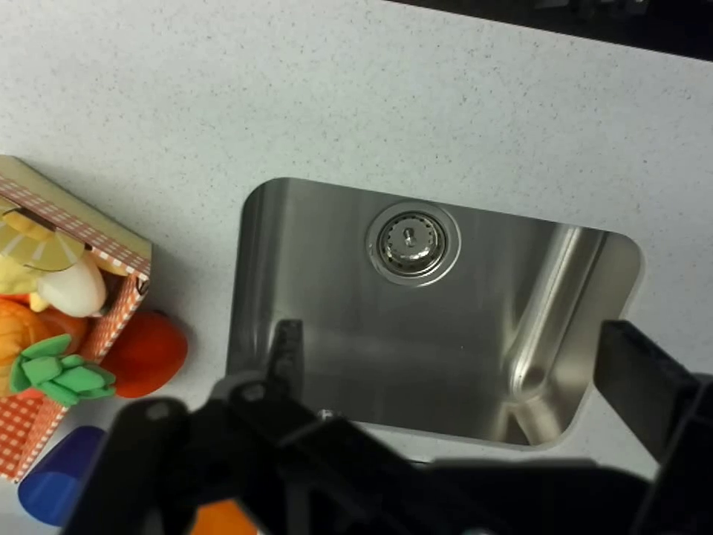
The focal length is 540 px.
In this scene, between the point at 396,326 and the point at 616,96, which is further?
the point at 396,326

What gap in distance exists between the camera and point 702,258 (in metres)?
0.520

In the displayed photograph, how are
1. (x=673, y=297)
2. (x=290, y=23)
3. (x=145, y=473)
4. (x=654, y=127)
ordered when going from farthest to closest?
(x=673, y=297), (x=654, y=127), (x=290, y=23), (x=145, y=473)

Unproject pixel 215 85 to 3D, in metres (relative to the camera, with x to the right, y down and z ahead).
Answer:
(-0.117, -0.150, 0.448)

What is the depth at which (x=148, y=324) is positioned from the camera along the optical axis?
0.490 metres

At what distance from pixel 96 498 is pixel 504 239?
55.1 cm

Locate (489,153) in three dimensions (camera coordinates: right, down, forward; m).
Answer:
(0.115, -0.098, 0.474)

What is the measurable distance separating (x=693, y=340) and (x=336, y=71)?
0.441m

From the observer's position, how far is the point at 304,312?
61.0 cm

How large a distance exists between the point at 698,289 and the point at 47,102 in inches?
24.22

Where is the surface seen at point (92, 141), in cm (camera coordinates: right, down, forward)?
(-22.8, -10.9, 46.5)

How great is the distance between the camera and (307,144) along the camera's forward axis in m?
0.469

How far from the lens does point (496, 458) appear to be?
0.619 metres

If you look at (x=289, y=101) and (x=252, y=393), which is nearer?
(x=252, y=393)

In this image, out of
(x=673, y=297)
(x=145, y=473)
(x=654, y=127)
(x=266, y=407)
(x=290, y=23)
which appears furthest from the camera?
(x=673, y=297)

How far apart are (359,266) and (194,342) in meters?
0.193

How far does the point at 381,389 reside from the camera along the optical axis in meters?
0.638

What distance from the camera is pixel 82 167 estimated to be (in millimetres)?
475

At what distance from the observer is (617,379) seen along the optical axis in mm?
148

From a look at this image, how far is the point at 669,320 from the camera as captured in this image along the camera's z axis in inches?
21.62

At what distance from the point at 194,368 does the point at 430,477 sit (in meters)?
0.518

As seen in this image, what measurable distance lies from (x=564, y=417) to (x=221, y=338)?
385 millimetres

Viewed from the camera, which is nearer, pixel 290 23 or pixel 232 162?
pixel 290 23
